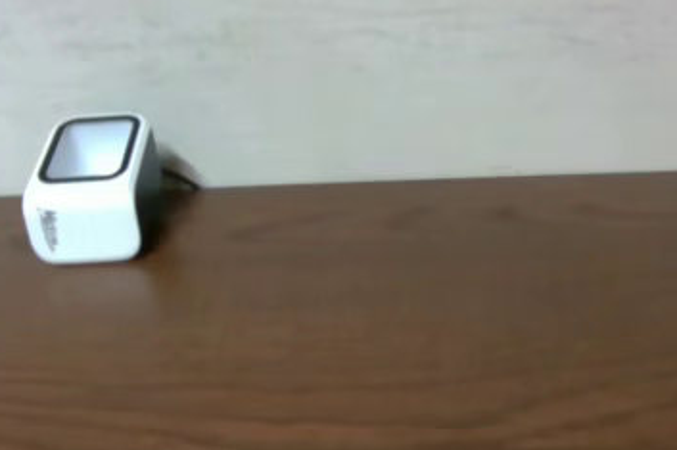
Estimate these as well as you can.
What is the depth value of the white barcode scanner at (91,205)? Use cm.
I'd estimate 47.0 centimetres.
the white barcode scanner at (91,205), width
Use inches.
Close to 4.0 inches.
